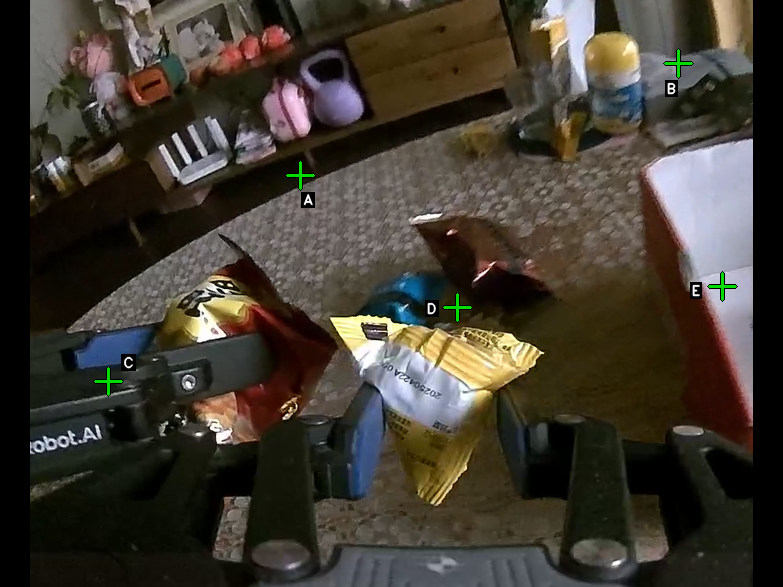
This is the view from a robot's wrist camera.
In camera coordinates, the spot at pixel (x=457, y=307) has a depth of 416 mm.
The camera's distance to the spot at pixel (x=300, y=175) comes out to 1940 mm.
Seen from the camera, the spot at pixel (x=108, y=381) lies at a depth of 131 mm.
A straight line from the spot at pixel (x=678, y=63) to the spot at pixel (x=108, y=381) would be 648 mm long.
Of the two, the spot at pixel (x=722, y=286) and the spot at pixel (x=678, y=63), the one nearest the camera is the spot at pixel (x=722, y=286).
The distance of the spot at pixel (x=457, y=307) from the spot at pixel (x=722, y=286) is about 204 mm.
